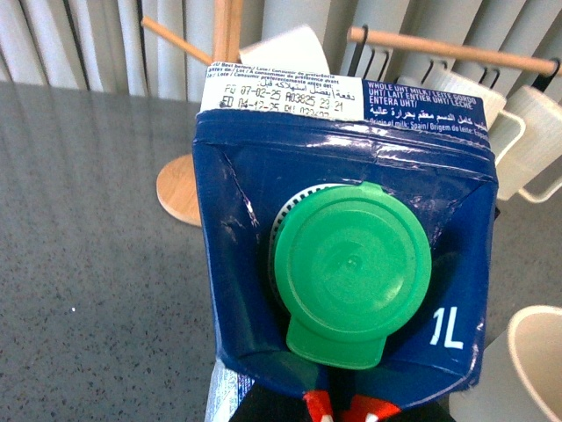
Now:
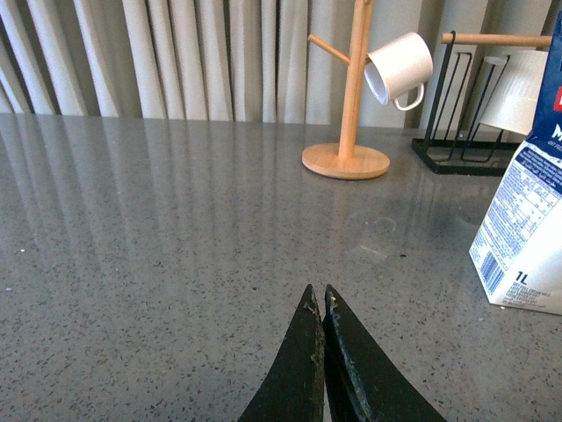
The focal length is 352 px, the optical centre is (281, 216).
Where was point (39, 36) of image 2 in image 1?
out of view
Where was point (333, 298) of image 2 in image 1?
on the gripper
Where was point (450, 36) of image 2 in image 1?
[360, 33]
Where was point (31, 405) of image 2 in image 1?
out of view
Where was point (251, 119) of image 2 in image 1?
[112, 88]
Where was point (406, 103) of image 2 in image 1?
hidden
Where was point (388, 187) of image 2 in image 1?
hidden
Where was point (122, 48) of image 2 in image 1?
out of view
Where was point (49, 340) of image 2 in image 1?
out of view
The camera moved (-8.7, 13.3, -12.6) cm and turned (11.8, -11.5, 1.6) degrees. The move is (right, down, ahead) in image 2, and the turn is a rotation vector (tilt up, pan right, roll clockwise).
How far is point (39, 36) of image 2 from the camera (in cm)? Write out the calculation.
Match in image 1: out of view, so can't triangulate
Estimated depth ≈ 66.3 cm
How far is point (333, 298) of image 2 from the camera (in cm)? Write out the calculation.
Match in image 1: it moves with the camera, so can't triangulate
Estimated depth ≈ 9.0 cm
